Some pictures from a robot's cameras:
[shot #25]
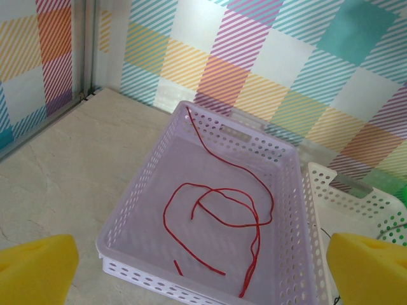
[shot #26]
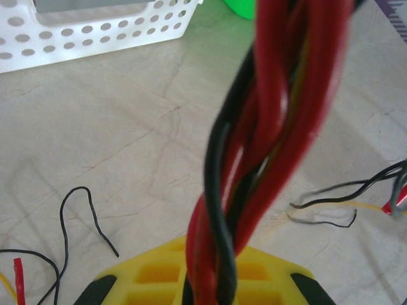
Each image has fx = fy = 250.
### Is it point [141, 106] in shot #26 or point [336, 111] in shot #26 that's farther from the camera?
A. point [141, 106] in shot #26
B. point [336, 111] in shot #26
B.

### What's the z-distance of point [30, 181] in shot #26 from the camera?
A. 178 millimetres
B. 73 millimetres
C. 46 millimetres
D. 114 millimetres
A.

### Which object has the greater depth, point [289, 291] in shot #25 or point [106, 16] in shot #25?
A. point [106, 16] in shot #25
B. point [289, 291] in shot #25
A.

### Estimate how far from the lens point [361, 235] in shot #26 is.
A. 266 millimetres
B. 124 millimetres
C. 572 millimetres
A.

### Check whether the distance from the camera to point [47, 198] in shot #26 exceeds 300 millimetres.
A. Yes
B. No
B.

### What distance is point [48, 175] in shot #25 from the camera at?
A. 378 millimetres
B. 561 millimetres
A.

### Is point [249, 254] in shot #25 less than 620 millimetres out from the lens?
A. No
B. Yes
B.

